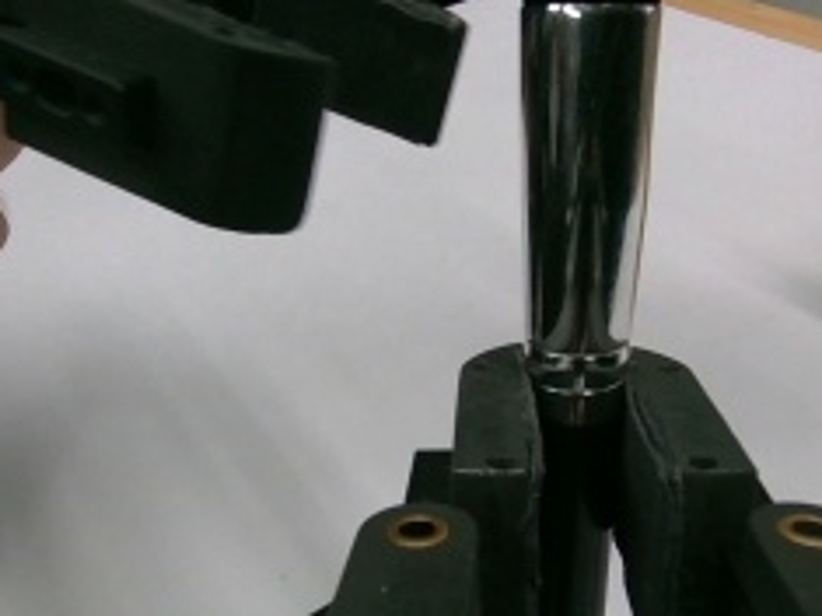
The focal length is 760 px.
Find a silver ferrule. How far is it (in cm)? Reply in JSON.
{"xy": [585, 40], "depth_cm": 6.5}
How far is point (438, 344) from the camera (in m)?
0.281
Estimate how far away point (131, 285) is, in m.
0.323
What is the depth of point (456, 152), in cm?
39.1
